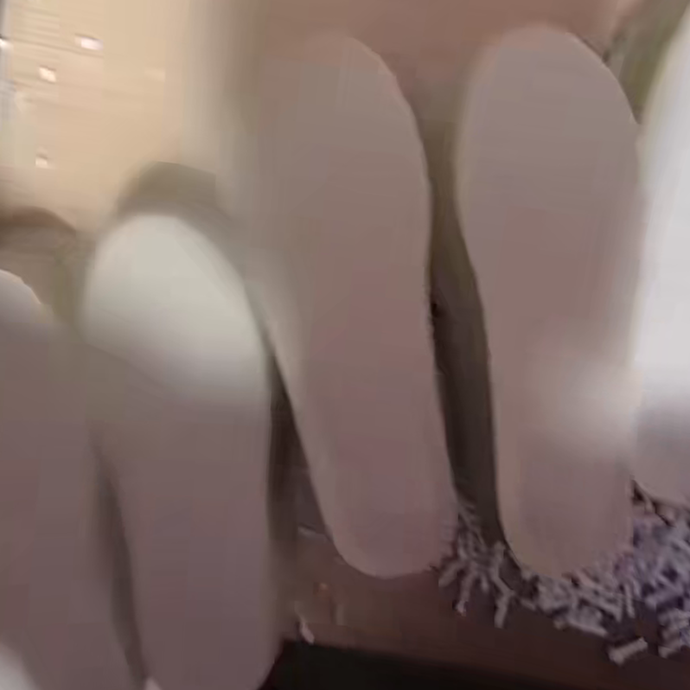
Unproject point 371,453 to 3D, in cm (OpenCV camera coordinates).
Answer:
(1.4, 5.6, 35.1)

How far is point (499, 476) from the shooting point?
326mm

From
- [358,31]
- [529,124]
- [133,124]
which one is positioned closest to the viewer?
[529,124]

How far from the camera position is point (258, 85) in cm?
32.8

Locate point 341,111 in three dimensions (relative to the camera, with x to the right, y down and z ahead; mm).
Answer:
(-2, -113, 328)

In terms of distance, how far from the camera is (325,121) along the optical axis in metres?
0.330

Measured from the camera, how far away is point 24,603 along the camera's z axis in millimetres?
349

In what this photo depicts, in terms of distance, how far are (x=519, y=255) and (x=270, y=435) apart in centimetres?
15.3

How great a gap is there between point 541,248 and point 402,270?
0.069 meters

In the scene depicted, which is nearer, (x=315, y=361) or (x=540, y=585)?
(x=315, y=361)

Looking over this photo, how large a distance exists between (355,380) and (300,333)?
1.48 inches

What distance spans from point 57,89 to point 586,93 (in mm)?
279

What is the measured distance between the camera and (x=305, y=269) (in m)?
0.346

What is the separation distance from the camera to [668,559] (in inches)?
16.28

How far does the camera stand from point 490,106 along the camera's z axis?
0.985 ft

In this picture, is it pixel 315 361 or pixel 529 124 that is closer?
pixel 529 124

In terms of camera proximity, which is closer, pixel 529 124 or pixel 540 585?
pixel 529 124

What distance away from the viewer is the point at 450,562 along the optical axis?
0.413 meters

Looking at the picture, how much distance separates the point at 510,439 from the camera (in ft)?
1.061

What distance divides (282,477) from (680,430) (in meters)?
0.218

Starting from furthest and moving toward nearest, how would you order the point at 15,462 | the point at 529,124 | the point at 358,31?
the point at 358,31
the point at 15,462
the point at 529,124

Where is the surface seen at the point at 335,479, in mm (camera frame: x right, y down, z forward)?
(-5, 70, 351)
